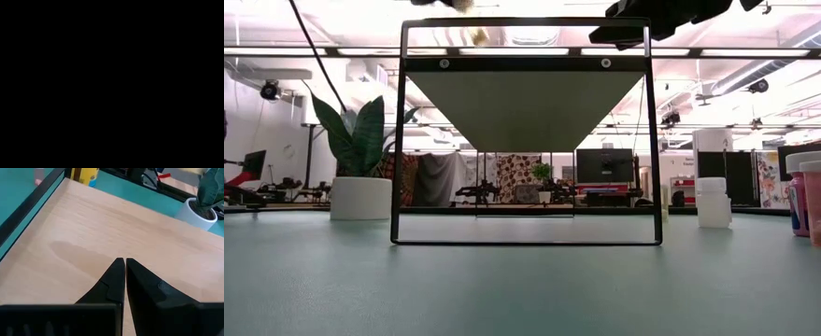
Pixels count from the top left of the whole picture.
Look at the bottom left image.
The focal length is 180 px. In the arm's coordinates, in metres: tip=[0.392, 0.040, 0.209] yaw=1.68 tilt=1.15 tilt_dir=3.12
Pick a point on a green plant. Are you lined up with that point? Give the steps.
Green plant: pixel (211, 191)
Where the gripper would land if lowered vertically: (102, 310)
Offset right in the image ~ 0.258 m
Offset up in the image ~ 0.316 m
Image right, in the arm's axes = (cos(yaw), sin(yaw)) = (cos(1.68), sin(1.68)) = (-0.109, 0.994)
Image up, in the arm's axes = (-sin(yaw), cos(yaw)) = (-0.994, -0.109)
Move = offset right * image right + offset up * image up = 0.258 * (-0.109, 0.994) + 0.316 * (-0.994, -0.109) = (-0.342, 0.222) m
New position = tip + move = (0.392, 0.040) + (-0.342, 0.222) = (0.050, 0.262) m
Distance to move = sqrt((-0.342)**2 + 0.222**2) = 0.408 m
Lined up (within 0.02 m)? 0.408 >= 0.02, so no
